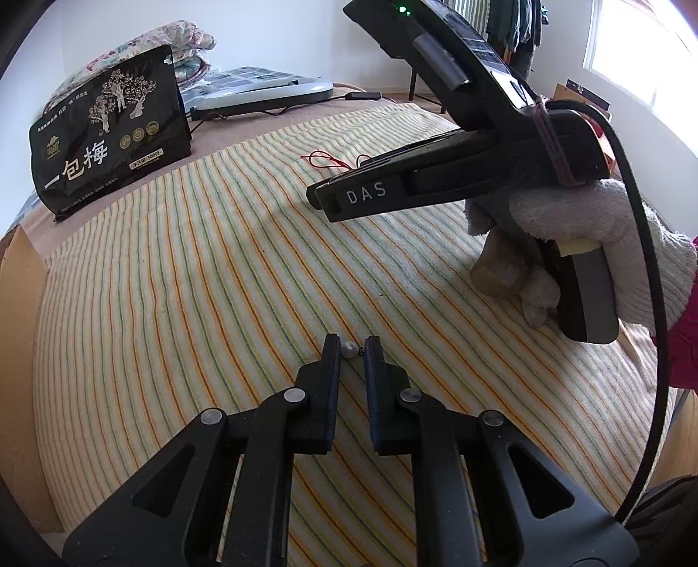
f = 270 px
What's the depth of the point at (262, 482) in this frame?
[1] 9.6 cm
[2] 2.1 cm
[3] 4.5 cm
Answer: 3
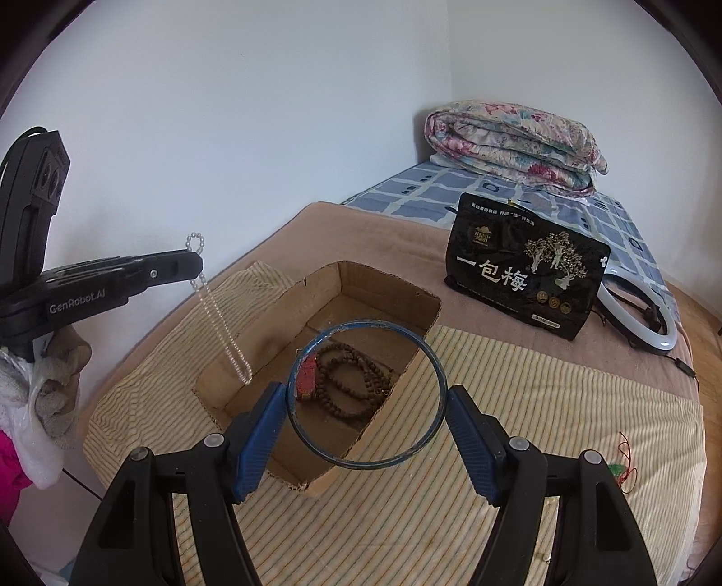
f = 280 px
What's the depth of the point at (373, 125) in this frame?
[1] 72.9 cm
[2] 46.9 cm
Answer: 1
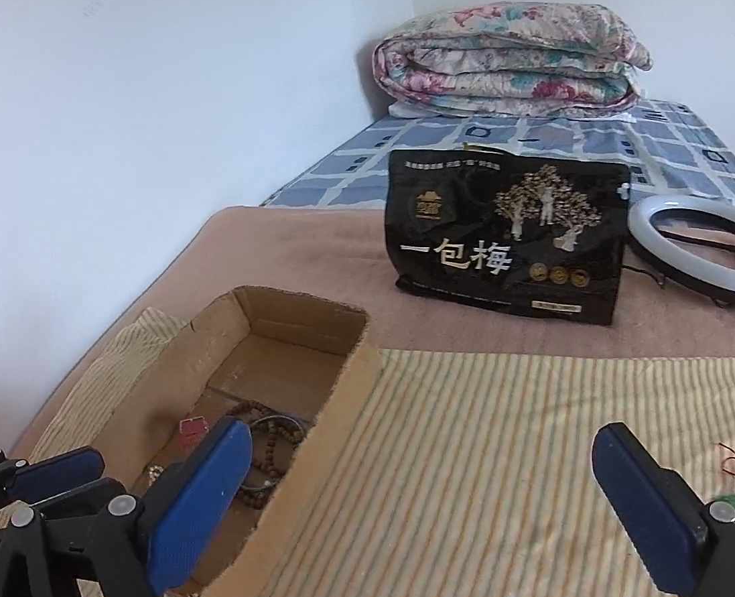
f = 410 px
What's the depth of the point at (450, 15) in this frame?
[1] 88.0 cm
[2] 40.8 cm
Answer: 1
